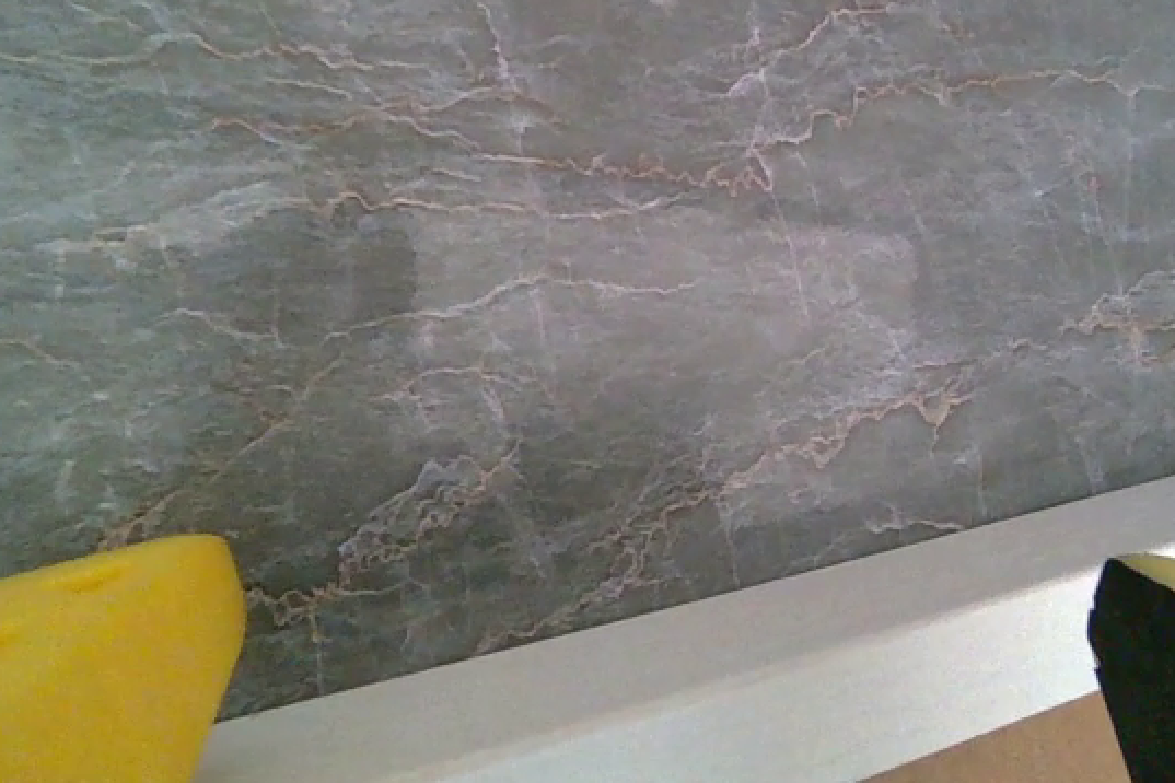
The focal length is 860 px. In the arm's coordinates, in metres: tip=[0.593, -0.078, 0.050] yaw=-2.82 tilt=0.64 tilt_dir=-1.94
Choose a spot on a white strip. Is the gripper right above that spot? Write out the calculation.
White strip: pixel (777, 694)
Where the gripper would land: (575, 533)
Error right in the image: about 0.018 m
Error up in the image: about -0.018 m
Image right, in the arm's axes = (cos(yaw), sin(yaw)) = (cos(-2.82), sin(-2.82)) = (-0.949, -0.316)
Image up, in the arm's axes = (-sin(yaw), cos(yaw)) = (0.316, -0.949)
Move = error right * image right + error up * image up = 0.018 * (-0.949, -0.316) + (-0.018) * (0.316, -0.949) = (-0.023, 0.011) m
Goal = tip + move = (0.593, -0.078) + (-0.023, 0.011) = (0.570, -0.067) m
Distance to move = sqrt((-0.023)^2 + 0.011^2) = 0.025 m
Lined up (within 0.02 m)? 0.025 >= 0.02, so no
